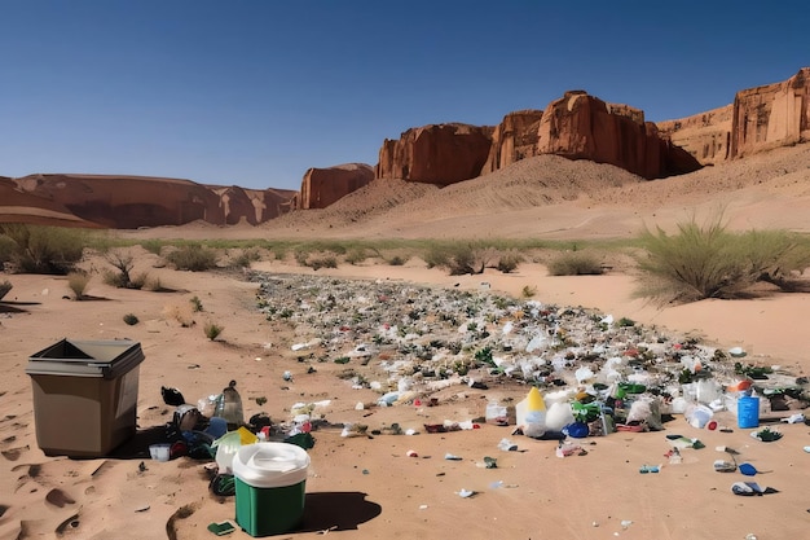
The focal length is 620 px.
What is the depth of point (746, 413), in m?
5.262
